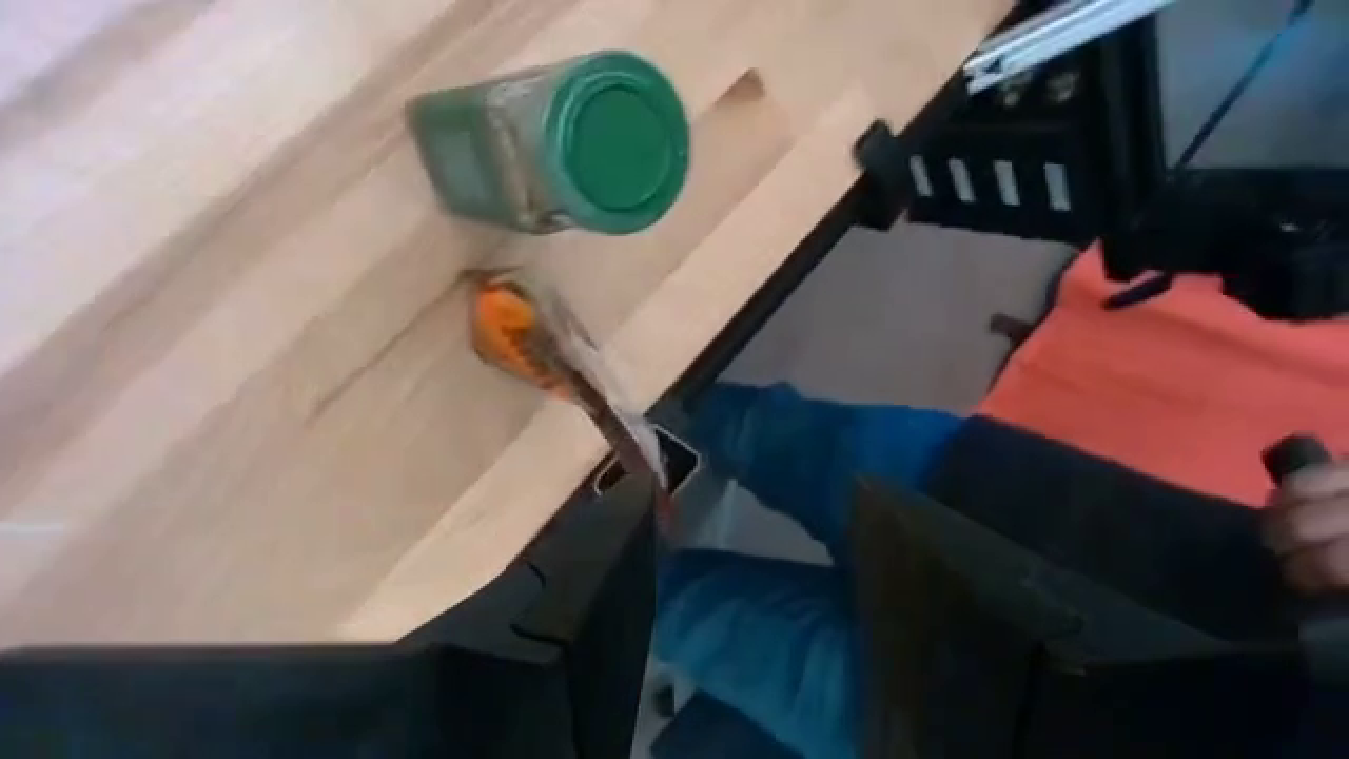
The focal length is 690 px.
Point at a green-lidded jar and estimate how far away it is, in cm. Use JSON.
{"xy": [572, 135], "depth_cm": 16.6}
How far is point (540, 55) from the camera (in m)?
0.258
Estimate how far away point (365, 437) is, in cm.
26.1
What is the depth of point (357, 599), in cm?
27.8
